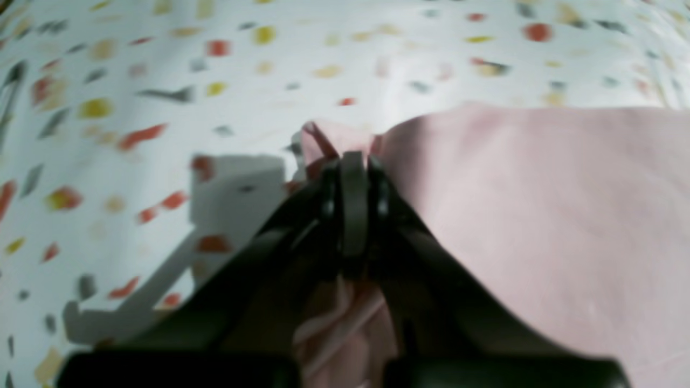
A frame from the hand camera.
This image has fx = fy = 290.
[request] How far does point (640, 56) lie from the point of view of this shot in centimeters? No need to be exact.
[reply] It's about 15 cm away.
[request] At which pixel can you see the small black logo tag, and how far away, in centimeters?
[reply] I'd need a view that shows the small black logo tag, and this one doesn't.
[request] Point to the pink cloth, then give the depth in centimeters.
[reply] (539, 215), 13 cm
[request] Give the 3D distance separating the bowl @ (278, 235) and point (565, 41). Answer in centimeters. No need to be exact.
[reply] I'd need a view that shows the bowl, and this one doesn't.
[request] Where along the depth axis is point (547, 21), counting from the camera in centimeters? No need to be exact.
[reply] About 15 cm from the camera.
